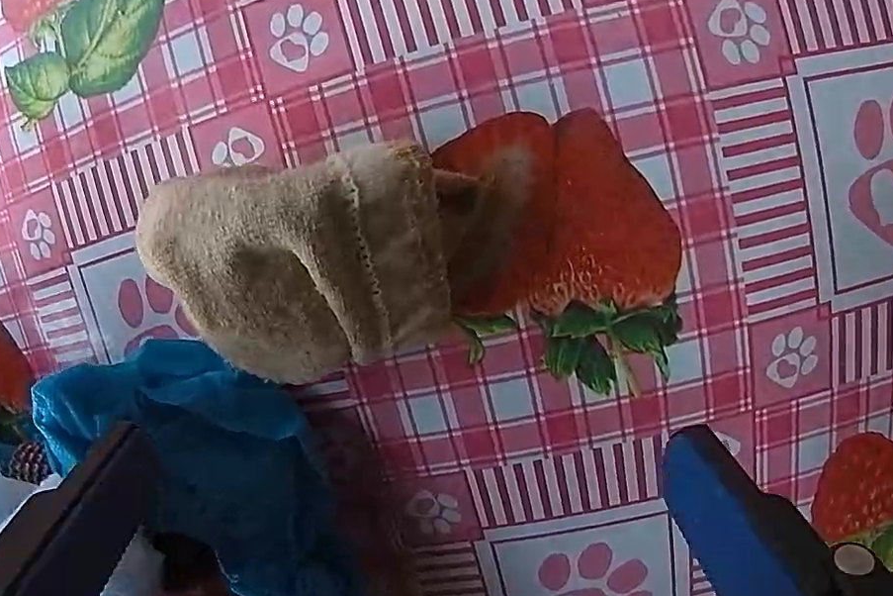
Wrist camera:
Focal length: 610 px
To be horizontally centred in the photo, the beige sock at (303,259) would need to move right.
In order to be centred horizontally, the crumpled blue cloth at (223,447) would have to be shifted to the right.
In this shot, the vertical image direction of the crumpled blue cloth at (223,447) with respect to the beige sock at (303,259) is down.
